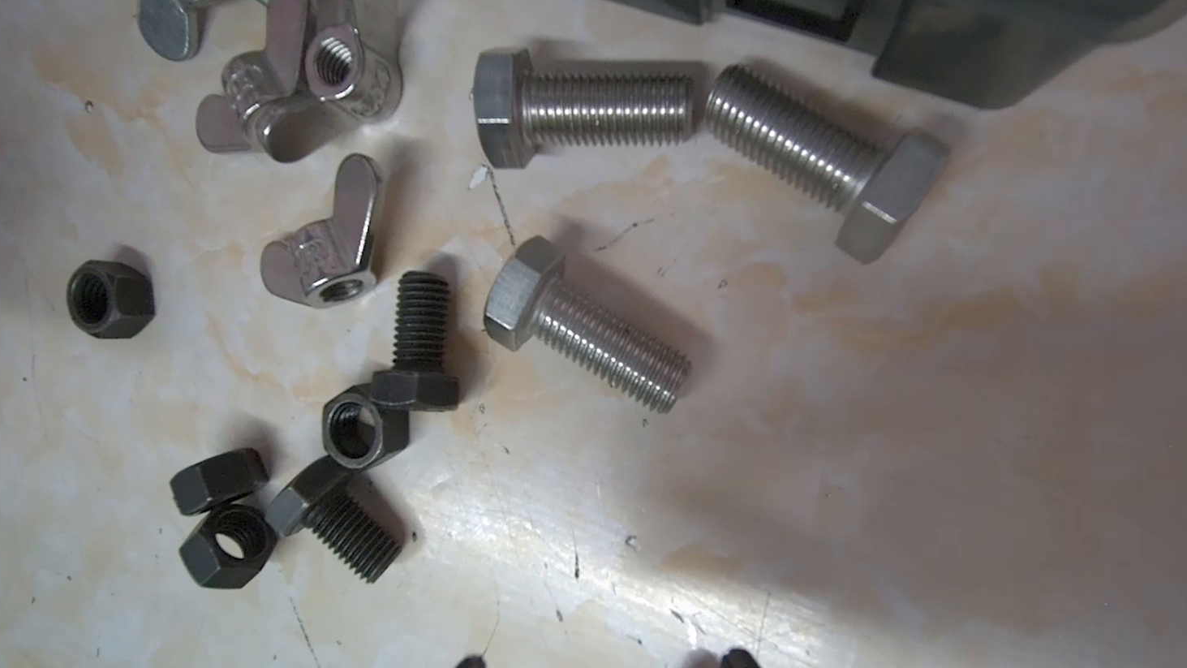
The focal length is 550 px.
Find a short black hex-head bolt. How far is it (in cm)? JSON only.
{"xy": [415, 386], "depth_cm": 13.6}
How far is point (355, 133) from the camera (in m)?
0.160
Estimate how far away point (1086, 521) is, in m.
0.125
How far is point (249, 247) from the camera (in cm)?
17.2
